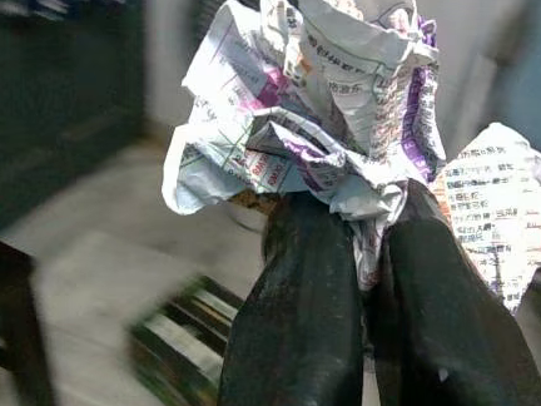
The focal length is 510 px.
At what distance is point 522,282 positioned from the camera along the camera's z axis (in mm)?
99

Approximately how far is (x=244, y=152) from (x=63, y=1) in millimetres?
1134

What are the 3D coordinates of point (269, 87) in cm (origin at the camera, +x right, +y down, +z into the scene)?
(0.0, -1.9, 8.4)

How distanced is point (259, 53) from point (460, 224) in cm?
5.2

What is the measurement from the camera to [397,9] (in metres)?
0.077

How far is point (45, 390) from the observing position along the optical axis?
812mm

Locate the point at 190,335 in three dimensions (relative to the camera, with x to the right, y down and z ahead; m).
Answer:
(-0.136, 0.228, 0.913)

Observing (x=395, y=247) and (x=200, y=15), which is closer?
(x=395, y=247)

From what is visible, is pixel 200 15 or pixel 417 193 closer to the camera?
pixel 417 193

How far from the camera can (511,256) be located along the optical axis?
0.099m

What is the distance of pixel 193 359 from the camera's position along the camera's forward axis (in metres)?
0.880

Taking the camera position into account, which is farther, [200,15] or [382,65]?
[200,15]

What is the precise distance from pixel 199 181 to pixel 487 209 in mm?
59

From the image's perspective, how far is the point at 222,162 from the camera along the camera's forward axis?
0.079 meters

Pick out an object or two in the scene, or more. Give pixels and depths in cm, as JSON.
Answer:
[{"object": "crumpled paper", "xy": [342, 143], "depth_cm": 7.8}]

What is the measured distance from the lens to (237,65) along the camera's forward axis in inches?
3.37

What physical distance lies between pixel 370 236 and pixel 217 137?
0.092ft

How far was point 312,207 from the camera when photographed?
0.075 m
